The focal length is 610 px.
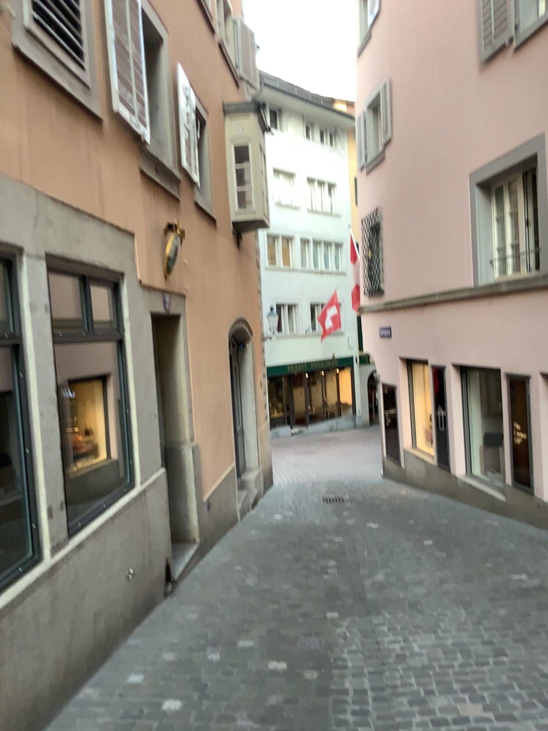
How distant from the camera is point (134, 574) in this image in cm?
444

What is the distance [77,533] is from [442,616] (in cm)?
257

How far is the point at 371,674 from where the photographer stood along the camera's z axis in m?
3.51

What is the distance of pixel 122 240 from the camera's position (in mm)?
4652

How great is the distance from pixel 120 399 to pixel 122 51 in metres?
2.77

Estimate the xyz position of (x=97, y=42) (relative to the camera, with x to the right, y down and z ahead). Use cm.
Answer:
(-126, -227, 430)

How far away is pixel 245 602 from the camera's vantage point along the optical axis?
4.73 metres

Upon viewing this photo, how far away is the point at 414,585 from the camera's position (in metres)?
4.92

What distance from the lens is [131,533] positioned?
174 inches

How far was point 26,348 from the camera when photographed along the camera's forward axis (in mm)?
3188

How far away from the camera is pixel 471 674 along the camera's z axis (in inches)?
135

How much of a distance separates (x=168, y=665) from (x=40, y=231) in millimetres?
2688

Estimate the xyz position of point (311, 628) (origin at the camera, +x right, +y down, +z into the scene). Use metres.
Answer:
(0.25, 1.84, 4.20)

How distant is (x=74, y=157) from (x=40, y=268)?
0.97 metres

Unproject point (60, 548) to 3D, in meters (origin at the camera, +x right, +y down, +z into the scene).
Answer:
(-1.19, 1.02, 3.34)

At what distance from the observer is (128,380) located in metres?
4.73

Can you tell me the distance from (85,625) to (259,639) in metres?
1.16

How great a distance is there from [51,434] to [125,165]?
2.39 m
